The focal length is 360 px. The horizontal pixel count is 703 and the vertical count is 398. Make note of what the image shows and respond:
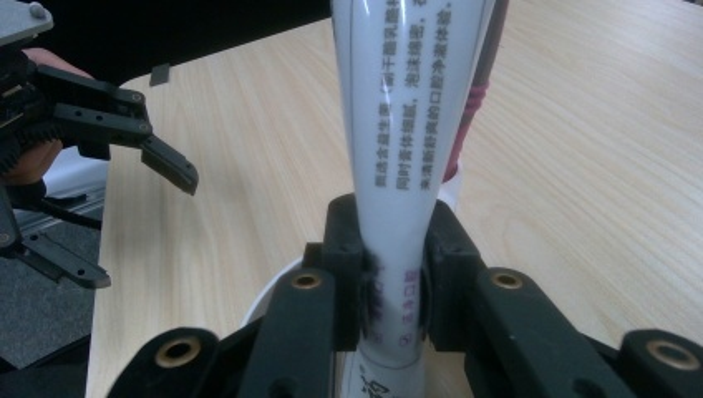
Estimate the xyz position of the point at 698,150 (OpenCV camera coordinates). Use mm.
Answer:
(237, -33, 244)

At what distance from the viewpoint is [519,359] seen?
0.053 metres

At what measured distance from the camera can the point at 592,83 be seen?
30.6cm

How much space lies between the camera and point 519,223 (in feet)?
0.734

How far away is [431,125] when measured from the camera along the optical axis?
0.067m

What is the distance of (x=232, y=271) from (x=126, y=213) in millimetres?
113

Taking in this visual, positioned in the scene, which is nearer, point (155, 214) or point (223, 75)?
point (155, 214)

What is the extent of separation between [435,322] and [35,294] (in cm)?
145.2

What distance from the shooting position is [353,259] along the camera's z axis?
0.075 metres

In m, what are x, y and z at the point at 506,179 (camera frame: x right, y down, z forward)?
(0.107, -0.013, 0.248)

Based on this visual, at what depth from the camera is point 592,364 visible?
1.97 inches

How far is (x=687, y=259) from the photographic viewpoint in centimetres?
19.6

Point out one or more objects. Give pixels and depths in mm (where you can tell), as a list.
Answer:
- pink-handled toothbrush [479, 92]
- toothpaste tube [413, 150]: 69 mm

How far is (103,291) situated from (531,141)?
0.314m

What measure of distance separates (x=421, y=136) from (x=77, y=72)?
0.241 metres

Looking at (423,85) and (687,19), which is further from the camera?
(687,19)

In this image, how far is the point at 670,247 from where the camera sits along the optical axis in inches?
7.91

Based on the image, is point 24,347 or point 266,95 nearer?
point 266,95
